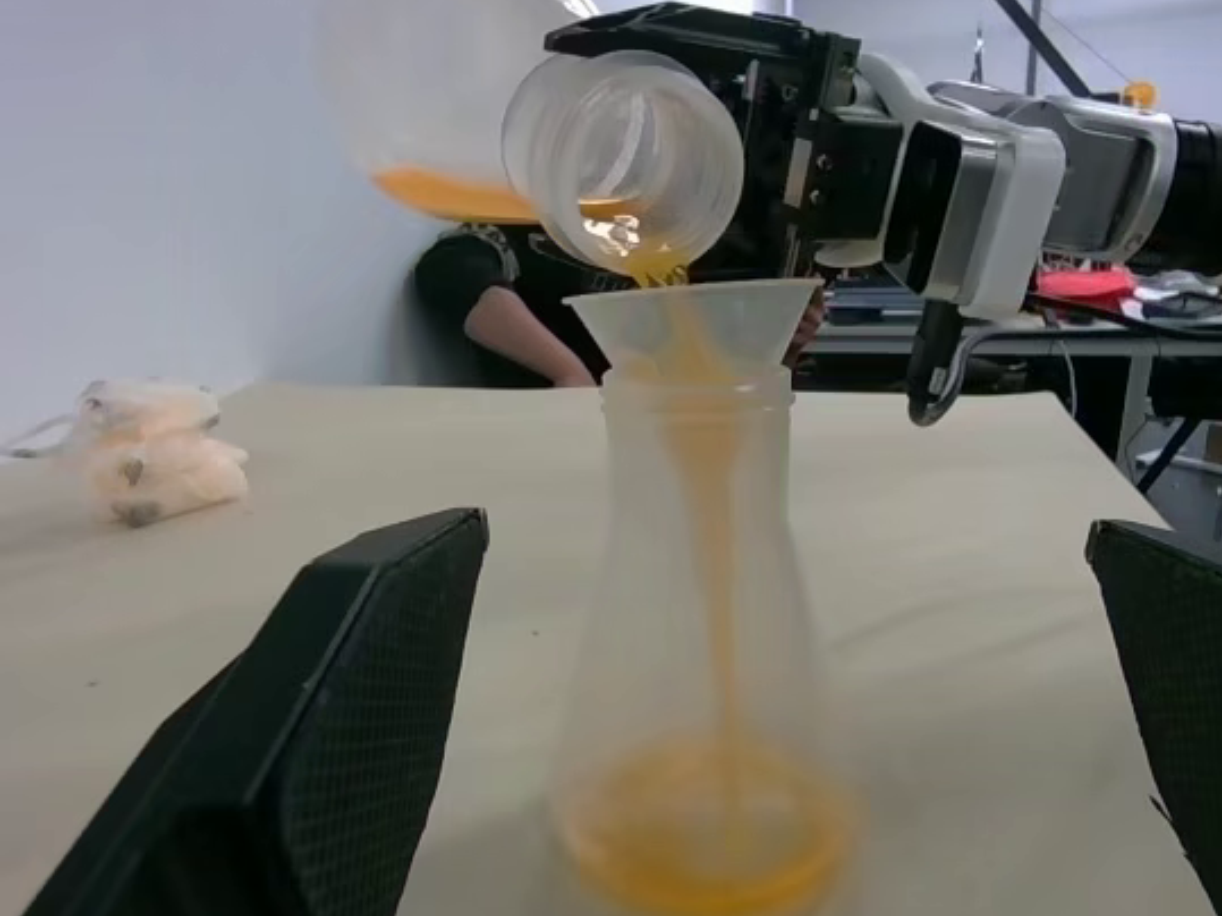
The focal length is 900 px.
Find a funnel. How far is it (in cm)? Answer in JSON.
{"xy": [733, 327], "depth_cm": 17.8}
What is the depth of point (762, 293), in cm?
17.5
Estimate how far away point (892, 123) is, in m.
0.205
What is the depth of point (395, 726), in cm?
7.4
